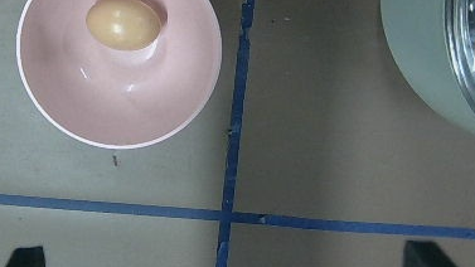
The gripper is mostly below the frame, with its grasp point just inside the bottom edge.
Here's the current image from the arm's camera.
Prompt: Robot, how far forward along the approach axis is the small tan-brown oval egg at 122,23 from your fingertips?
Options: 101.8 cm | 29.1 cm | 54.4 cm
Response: 29.1 cm

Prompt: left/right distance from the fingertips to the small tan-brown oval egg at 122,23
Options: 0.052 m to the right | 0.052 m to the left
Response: 0.052 m to the left

